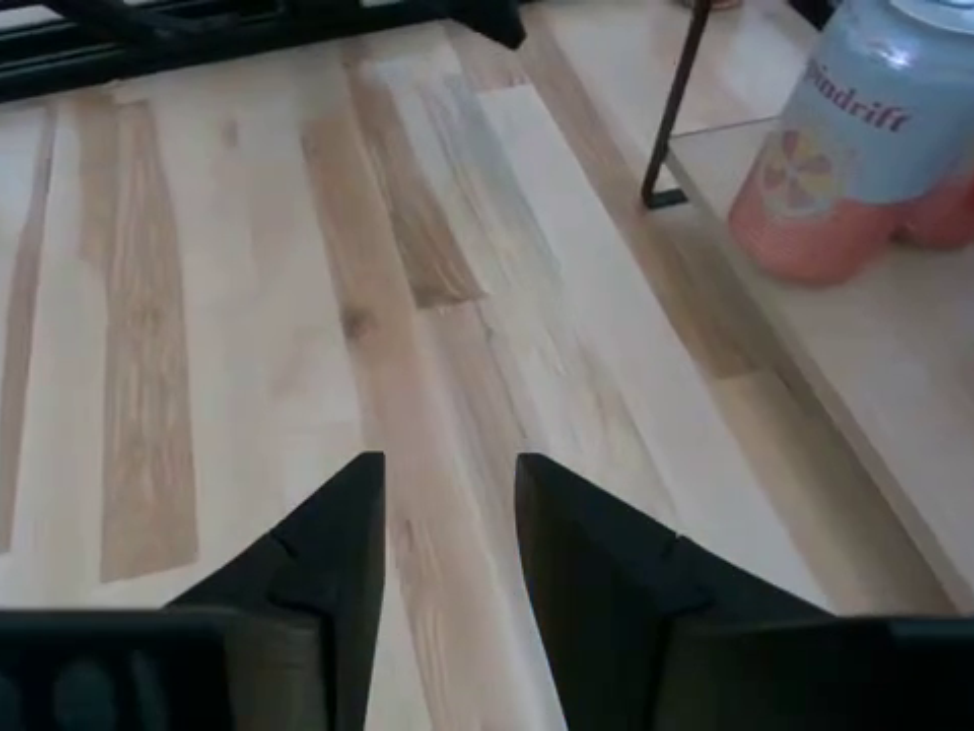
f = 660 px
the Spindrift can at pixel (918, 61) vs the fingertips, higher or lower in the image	higher
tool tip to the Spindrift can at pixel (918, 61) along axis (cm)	14.8
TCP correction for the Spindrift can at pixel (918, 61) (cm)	16.7 right, then 7.5 up
